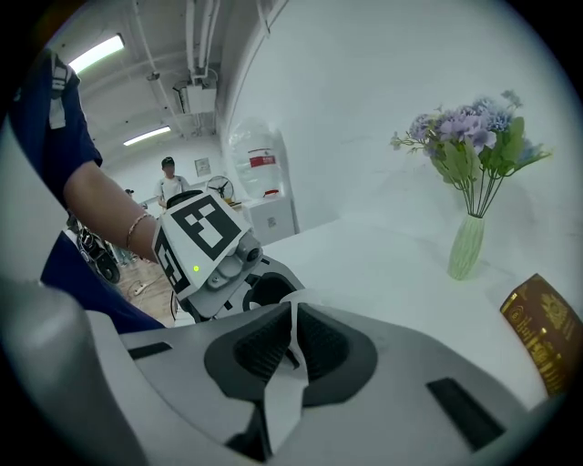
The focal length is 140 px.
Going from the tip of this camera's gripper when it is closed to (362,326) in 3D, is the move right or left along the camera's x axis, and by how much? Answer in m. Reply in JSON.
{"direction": "right", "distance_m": 0.046}

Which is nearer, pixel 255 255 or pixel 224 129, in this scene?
pixel 255 255

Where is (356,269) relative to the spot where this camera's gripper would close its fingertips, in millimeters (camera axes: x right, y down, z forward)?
(143, 23, 173)

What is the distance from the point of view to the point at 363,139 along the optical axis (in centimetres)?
37.4

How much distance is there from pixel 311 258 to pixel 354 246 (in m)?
0.127

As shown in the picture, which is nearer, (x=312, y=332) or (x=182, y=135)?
(x=312, y=332)

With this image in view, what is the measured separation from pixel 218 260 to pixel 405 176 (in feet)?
1.542

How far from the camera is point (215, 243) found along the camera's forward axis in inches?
4.40

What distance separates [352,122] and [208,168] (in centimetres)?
469.9

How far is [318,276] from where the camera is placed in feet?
0.931

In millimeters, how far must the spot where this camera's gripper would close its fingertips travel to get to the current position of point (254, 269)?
69

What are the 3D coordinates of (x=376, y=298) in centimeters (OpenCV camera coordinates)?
(14.1, 10.8, 20.3)

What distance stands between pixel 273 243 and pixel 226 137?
3516mm

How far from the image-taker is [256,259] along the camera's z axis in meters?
0.156

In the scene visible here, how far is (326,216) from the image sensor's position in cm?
68.0

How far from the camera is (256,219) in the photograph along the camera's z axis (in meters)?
0.848

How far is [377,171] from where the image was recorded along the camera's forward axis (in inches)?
14.98

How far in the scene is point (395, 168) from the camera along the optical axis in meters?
0.326

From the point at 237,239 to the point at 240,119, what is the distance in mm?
2056

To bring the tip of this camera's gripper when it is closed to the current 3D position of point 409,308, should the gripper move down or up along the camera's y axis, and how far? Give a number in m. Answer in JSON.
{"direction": "down", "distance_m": 0.064}

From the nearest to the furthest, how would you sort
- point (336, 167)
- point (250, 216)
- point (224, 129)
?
1. point (336, 167)
2. point (250, 216)
3. point (224, 129)

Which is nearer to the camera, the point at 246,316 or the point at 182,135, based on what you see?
the point at 246,316

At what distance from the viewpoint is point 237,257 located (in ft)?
0.455

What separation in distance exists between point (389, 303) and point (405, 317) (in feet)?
0.116

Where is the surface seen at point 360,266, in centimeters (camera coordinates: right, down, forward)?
(14.8, 7.0, 28.6)

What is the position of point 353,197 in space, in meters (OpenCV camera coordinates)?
(0.231, -0.147, 0.498)

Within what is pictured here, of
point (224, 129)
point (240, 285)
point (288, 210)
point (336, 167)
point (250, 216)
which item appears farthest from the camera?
point (224, 129)
